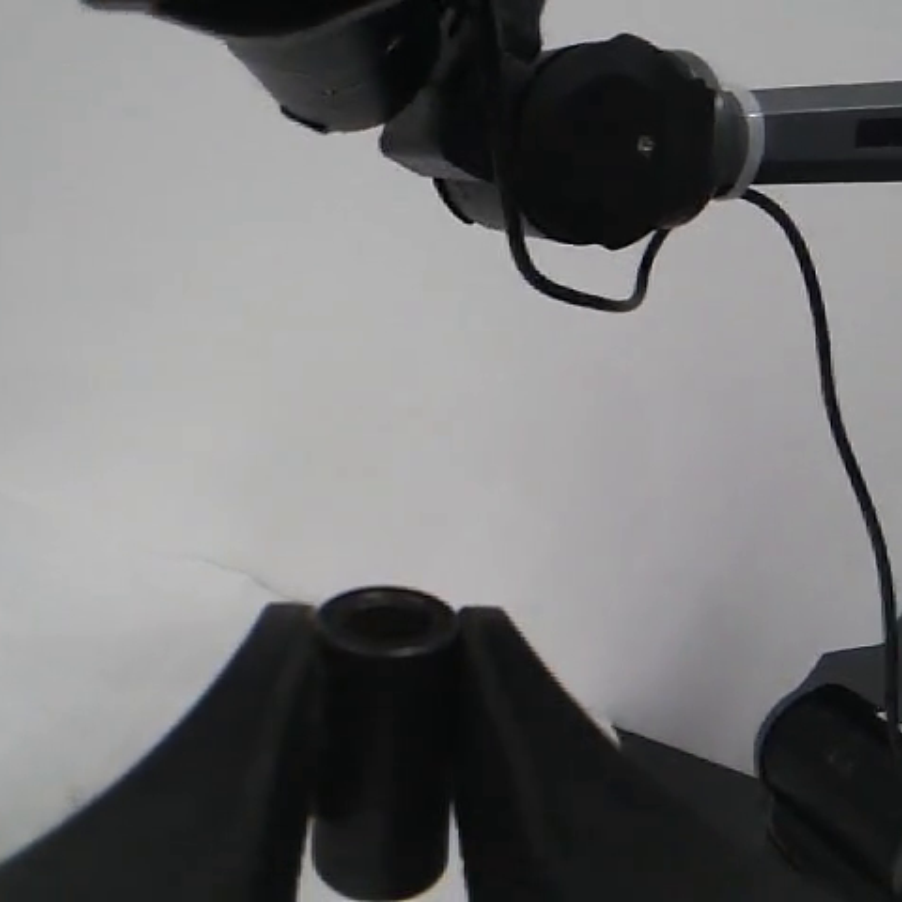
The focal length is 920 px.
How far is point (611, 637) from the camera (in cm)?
72.9
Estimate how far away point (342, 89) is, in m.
0.231
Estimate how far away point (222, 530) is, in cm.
77.0
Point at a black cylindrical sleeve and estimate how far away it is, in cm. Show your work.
Pixel: (382, 771)
Edges: (318, 742), (451, 745)
Size in the image = √((451 - 318)² + (745 - 742)²) = 133 px
Real size ≈ 1.5 cm
Depth = focal length × real size / size in the image = 920 × 1.5 / 133 = 10.4 cm
